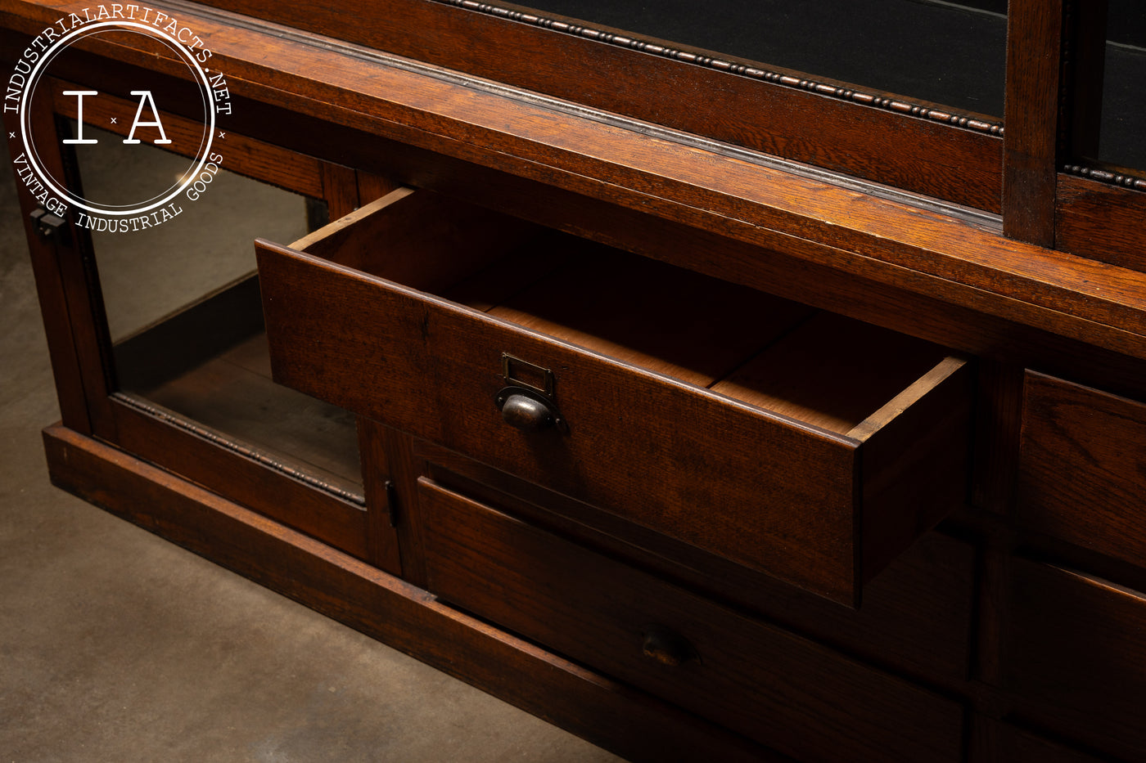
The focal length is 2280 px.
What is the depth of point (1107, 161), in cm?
181.1
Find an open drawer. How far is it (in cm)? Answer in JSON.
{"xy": [628, 384], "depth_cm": 191.7}
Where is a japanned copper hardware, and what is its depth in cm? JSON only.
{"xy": [529, 397], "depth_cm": 198.9}
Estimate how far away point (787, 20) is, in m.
1.958
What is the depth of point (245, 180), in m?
2.477
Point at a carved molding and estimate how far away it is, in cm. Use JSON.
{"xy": [238, 447], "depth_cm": 266.4}
